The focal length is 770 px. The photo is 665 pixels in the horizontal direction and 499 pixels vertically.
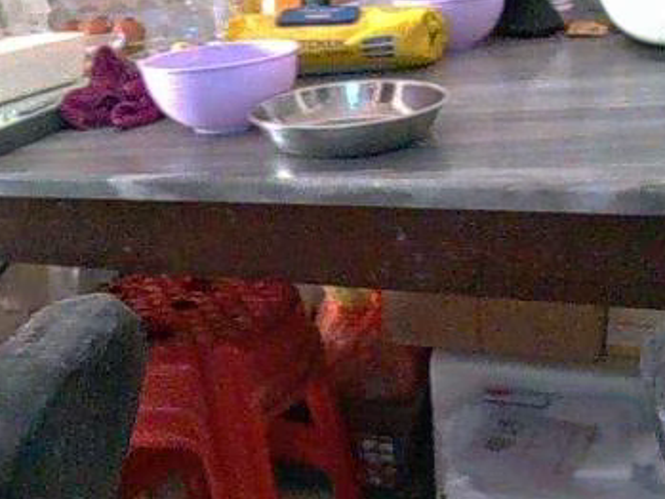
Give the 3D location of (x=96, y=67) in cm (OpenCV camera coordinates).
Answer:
(-24.3, -18.7, 80.4)

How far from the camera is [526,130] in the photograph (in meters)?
0.589

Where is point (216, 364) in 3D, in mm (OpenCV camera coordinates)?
(-125, 124, 825)

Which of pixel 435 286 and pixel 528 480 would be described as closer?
pixel 435 286

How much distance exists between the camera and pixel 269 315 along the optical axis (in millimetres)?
898

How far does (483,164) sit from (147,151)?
28.8cm

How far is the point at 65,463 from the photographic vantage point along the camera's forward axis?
0.241 ft

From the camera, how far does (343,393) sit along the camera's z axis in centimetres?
119.7

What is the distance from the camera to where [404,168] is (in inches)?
20.94

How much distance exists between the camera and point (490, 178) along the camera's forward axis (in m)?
0.494

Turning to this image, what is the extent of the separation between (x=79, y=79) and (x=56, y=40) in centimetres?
5.2

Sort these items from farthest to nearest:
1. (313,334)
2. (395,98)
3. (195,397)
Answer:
(313,334) > (195,397) > (395,98)

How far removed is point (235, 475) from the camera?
0.852 meters

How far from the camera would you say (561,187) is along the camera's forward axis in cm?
47.2

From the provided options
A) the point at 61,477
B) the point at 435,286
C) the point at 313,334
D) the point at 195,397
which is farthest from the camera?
the point at 313,334

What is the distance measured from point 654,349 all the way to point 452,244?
1.448 feet

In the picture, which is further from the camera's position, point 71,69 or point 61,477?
point 71,69

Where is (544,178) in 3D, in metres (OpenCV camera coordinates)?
(0.130, -0.044, 0.484)

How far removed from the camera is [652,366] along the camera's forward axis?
103mm

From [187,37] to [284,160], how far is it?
678 millimetres

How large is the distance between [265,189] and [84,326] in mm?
462

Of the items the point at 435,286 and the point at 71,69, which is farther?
the point at 71,69

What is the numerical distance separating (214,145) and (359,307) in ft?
1.913
